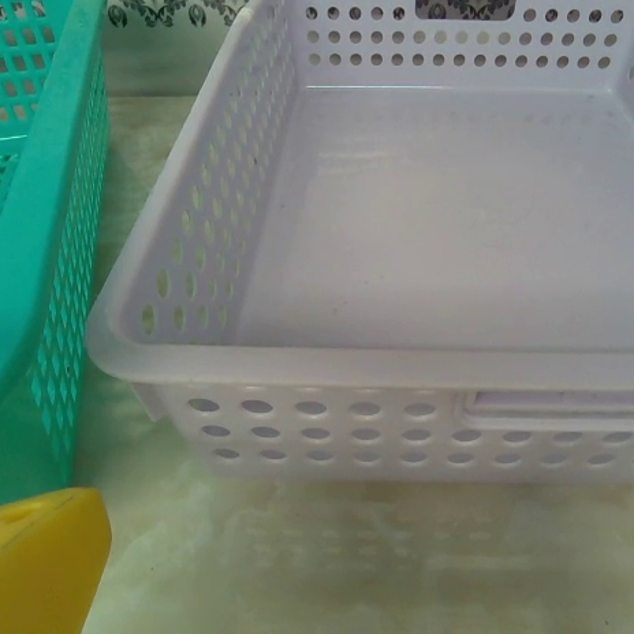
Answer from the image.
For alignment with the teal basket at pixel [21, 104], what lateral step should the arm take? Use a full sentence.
The left-right offset of the teal basket with respect to the end effector is 0.221 m to the left.

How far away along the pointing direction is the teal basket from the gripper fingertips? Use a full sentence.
The approach-axis offset between the TCP and the teal basket is 0.292 m.

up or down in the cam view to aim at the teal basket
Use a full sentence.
Going by the hand-eye camera, the hand must shift toward the teal basket up.

